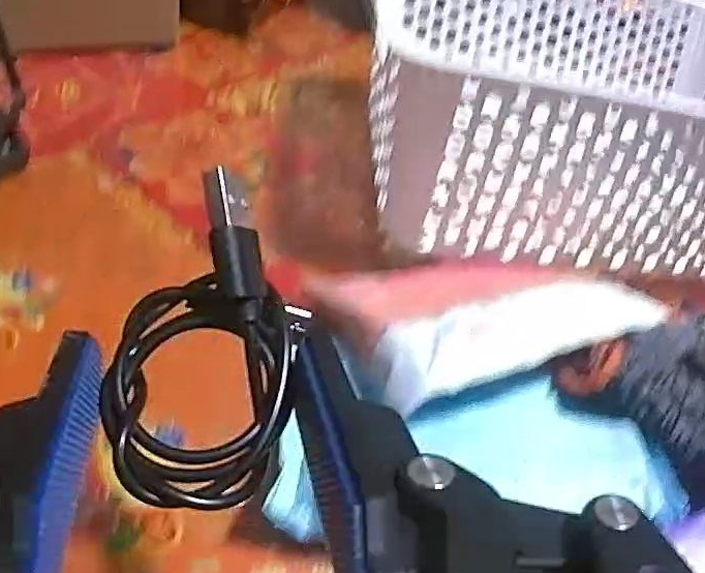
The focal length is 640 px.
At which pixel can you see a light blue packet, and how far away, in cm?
[511, 445], 22.2 cm

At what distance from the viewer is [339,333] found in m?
0.258

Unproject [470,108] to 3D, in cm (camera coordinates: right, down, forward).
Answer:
(5.3, -7.4, 26.4)

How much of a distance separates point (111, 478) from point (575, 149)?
242mm

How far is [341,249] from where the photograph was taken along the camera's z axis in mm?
345

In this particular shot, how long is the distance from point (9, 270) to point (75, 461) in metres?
0.241

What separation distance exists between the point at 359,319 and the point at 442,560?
178mm

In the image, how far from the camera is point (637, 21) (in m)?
0.429

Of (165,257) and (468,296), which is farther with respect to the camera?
(165,257)

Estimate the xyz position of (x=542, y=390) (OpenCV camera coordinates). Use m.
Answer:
(0.077, 0.042, 0.246)

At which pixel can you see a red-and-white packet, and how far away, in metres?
(482, 324), 0.232 metres

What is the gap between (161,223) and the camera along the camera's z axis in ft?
1.105

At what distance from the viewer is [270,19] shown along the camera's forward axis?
563 millimetres

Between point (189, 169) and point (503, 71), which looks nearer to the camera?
point (503, 71)

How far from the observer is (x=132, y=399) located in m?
0.124

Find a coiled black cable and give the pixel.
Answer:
(202, 411)

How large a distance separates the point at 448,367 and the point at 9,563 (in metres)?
0.164

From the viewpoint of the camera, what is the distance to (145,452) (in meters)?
0.126

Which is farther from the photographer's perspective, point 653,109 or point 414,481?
point 653,109

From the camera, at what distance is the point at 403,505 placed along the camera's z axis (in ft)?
0.272
